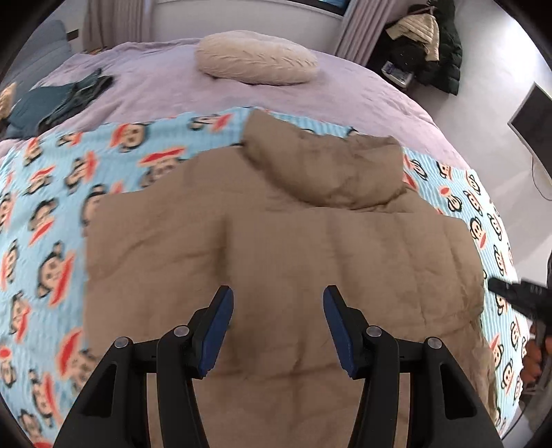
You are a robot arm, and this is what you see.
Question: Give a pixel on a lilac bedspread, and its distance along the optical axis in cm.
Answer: (207, 93), 38.0 cm

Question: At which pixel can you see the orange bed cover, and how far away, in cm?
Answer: I'd need a view that shows the orange bed cover, and this one doesn't.

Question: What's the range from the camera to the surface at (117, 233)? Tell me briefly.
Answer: Depth: 16.2 cm.

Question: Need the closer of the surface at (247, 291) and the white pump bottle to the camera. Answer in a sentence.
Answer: I can't answer that: there isn't a white pump bottle in the photo.

